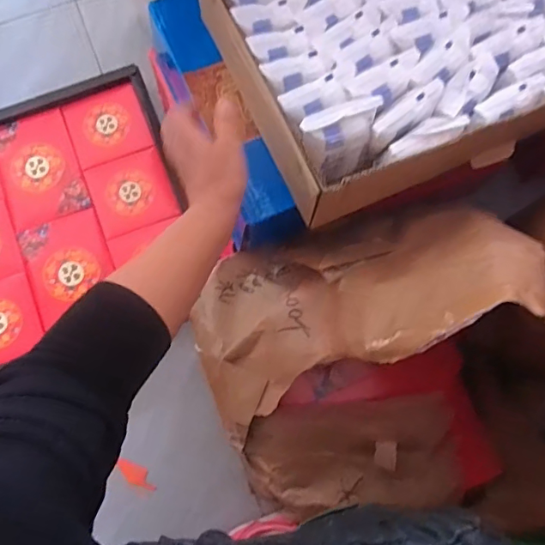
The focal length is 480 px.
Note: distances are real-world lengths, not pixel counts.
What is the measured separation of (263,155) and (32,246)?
426mm

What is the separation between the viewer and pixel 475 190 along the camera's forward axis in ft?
2.819

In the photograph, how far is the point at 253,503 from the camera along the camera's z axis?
71.2 centimetres

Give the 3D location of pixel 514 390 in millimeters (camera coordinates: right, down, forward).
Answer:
(310, 153, 624)

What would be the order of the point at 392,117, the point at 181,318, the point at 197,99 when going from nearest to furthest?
the point at 181,318, the point at 392,117, the point at 197,99

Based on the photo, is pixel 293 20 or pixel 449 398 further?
pixel 449 398

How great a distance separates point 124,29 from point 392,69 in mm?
634

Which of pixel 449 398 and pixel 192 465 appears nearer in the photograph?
pixel 449 398

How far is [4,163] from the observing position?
0.778 metres

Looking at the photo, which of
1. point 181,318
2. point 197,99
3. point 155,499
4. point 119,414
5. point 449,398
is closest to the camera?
point 119,414

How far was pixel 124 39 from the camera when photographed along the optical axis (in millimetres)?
909

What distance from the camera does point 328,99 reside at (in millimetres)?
475

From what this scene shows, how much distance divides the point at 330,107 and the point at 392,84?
69 mm

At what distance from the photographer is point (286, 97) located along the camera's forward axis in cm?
46.8

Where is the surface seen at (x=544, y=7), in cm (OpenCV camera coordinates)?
(28.0, -27.2, 52.0)

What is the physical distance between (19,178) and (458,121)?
0.664 metres

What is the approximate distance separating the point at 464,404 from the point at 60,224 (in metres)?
0.655

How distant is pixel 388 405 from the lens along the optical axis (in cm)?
63.9

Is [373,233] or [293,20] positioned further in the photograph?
[373,233]

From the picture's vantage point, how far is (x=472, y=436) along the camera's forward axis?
61.6 cm

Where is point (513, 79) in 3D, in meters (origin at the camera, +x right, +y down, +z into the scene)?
(0.236, -0.188, 0.490)

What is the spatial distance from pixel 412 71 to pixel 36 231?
592mm

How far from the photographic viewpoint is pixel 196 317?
649 mm
